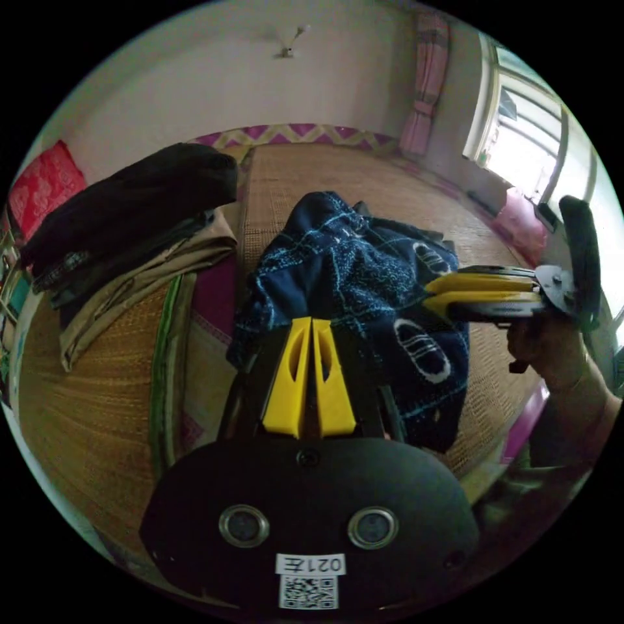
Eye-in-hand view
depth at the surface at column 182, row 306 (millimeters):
273
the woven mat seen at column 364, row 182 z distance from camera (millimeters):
690
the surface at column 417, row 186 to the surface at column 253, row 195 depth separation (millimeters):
302
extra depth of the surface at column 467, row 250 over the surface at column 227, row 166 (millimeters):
272
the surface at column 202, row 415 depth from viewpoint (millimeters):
207
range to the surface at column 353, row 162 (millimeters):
957
